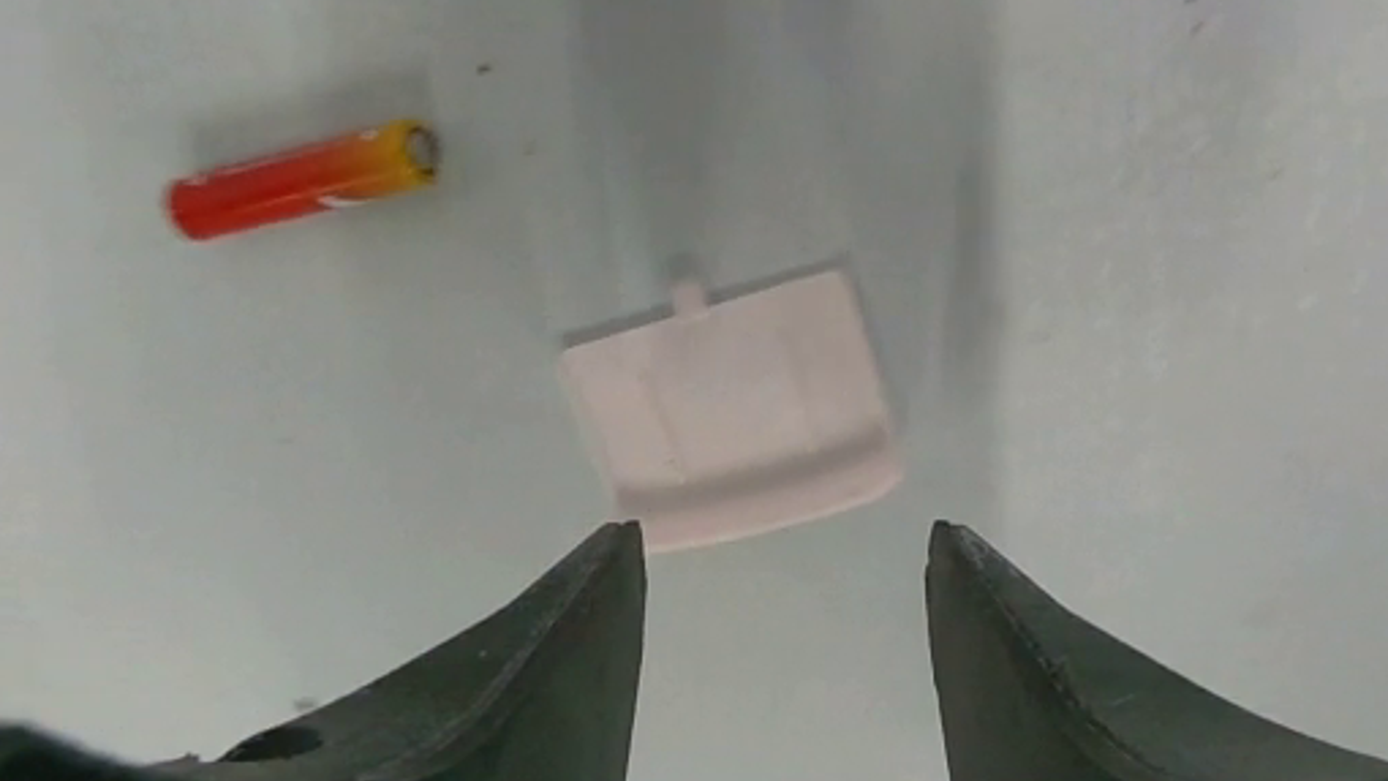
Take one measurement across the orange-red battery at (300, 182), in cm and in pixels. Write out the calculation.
True size ≈ 4.4 cm
Edge pixels: (173, 217), (436, 147)
Apparent size = √((436 - 173)² + (217 - 147)²) = 272 px
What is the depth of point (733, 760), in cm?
19.5
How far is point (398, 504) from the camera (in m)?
0.187
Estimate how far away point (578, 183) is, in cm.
16.3
